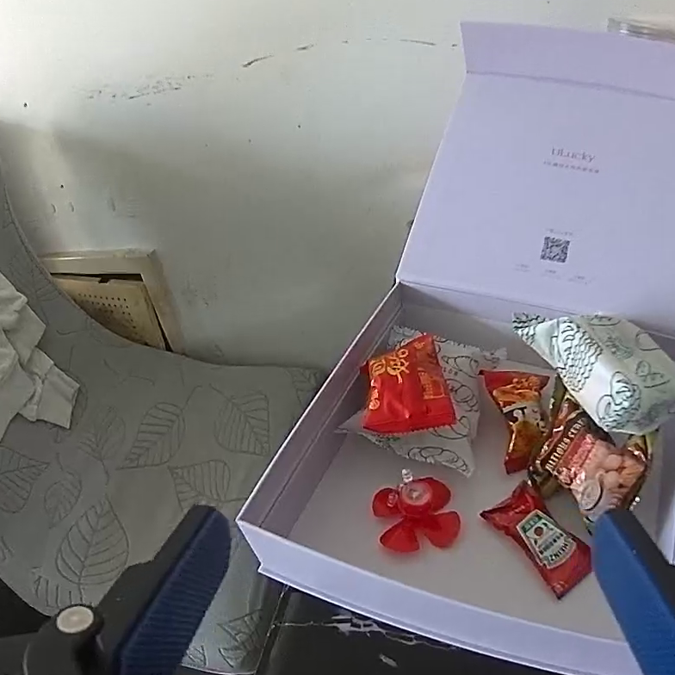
**Question:** To stop the lid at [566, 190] from being pushed sideways into the red packet at [408, 396], which side of the lid should a stopper go on, right or left, as the camera sees it?
(A) left
(B) right
**Answer:** A

**Question:** Suppose the robot is aiming for the lid but is positioned above the red packet at [408, 396] by mistake. To fix this, should it move right or left?
(A) right
(B) left
**Answer:** A

